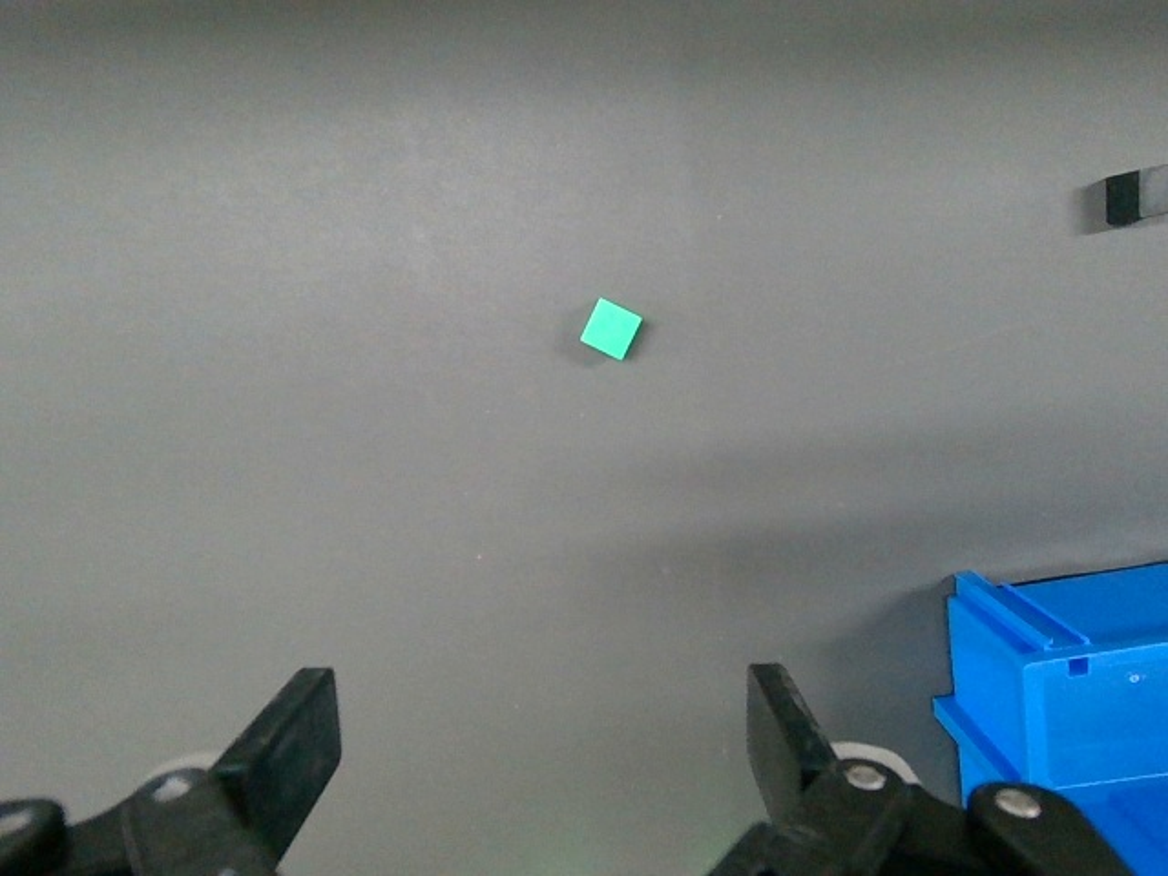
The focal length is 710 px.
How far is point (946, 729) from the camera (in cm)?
60.9
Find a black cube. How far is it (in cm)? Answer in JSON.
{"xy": [1132, 194], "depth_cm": 51.3}
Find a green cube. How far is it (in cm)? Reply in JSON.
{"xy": [612, 329], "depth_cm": 54.5}
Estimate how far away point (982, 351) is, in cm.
56.5
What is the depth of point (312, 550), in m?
0.611
